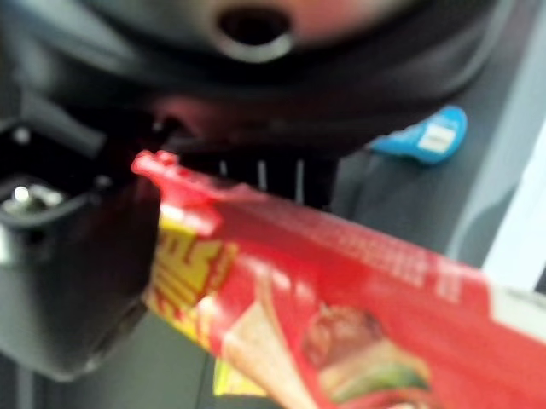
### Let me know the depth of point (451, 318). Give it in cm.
6.3

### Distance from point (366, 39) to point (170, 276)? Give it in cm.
8.3

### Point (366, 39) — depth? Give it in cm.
4.6

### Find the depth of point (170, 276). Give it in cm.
8.5

